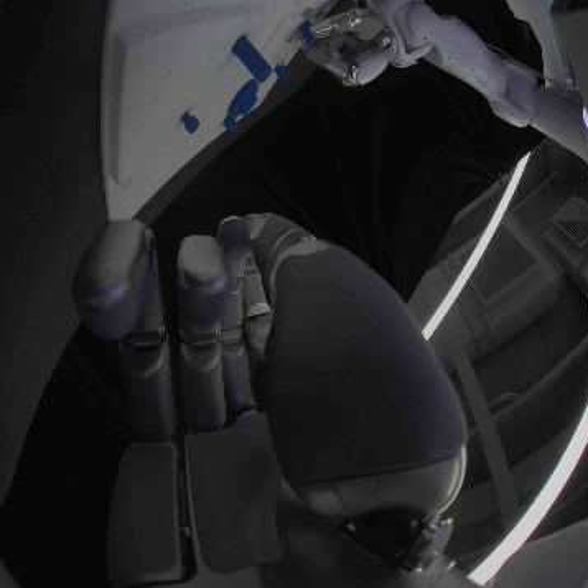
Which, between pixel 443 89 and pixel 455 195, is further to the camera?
pixel 455 195

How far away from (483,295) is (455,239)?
2.290 feet

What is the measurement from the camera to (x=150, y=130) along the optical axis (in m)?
0.13

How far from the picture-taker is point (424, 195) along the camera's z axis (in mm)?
990

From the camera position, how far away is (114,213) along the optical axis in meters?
0.18

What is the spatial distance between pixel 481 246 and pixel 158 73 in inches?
79.86

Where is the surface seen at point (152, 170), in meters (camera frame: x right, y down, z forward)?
(-0.158, -0.107, 0.202)

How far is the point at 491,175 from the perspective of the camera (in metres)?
1.00

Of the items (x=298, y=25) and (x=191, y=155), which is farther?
(x=191, y=155)

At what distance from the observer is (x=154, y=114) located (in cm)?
11.8

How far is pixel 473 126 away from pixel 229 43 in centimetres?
139.2

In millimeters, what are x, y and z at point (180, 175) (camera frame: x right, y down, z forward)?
(-190, -155, 320)

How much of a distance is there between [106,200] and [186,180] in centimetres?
23.5

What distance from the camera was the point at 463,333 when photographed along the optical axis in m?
1.91

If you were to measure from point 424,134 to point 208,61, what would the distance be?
1092 millimetres

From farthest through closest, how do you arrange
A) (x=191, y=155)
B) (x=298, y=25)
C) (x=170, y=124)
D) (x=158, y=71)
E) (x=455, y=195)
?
(x=455, y=195) → (x=191, y=155) → (x=298, y=25) → (x=170, y=124) → (x=158, y=71)

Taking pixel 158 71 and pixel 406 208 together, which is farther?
pixel 406 208

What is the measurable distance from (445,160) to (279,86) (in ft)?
3.17

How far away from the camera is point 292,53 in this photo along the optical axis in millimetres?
299

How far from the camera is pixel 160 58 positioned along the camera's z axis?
0.08 metres

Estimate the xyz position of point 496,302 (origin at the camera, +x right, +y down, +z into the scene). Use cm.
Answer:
(200.2, 10.1, 165.9)

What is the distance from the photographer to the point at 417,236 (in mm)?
1115

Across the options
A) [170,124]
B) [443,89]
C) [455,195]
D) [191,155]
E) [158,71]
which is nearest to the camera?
[158,71]
